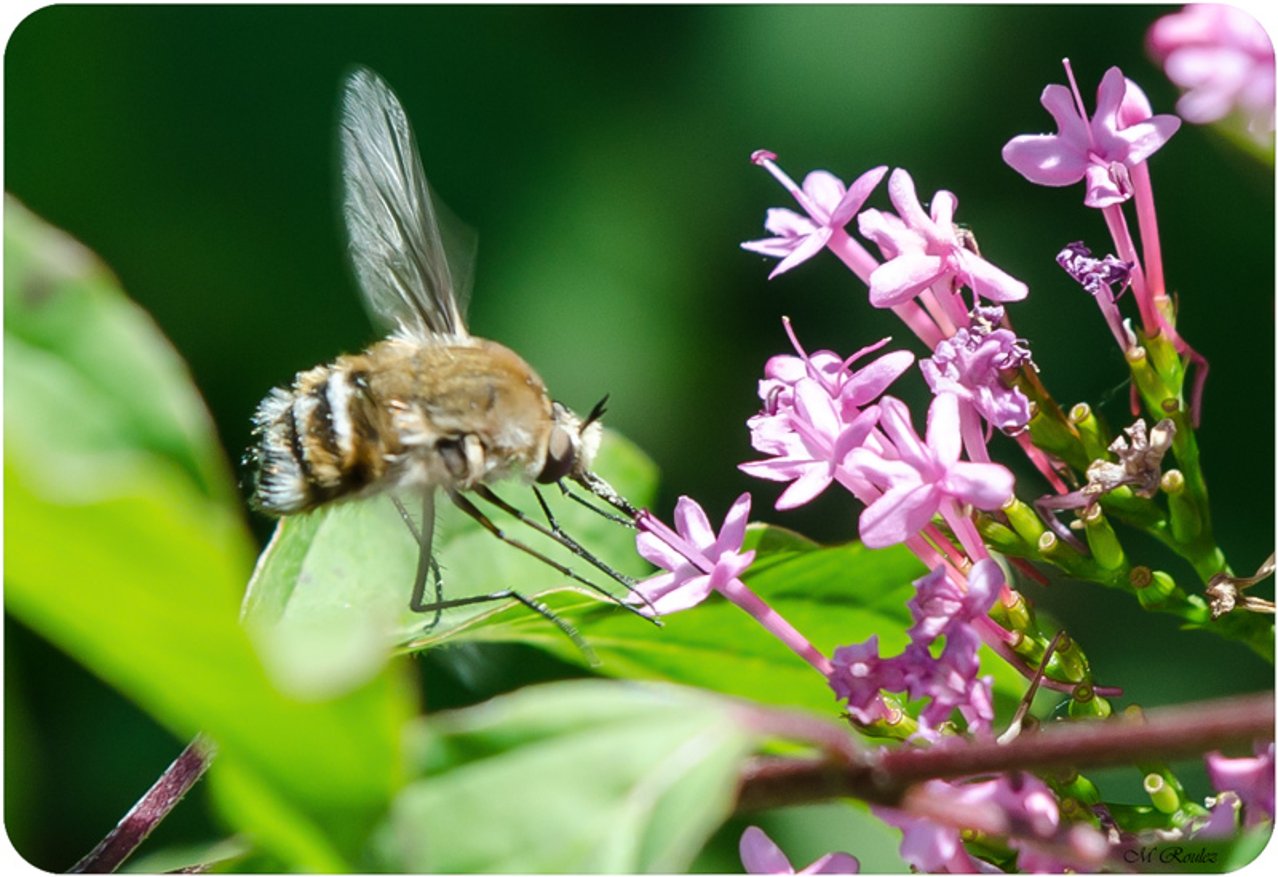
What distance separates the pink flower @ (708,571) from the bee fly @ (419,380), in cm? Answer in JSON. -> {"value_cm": 1.4}
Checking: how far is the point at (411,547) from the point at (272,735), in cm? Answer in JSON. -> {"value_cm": 2.7}
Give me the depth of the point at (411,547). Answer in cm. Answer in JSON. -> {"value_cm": 6.9}
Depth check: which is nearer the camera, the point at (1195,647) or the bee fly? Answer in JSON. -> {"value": "bee fly"}
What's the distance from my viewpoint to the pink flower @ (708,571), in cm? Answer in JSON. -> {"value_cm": 6.0}
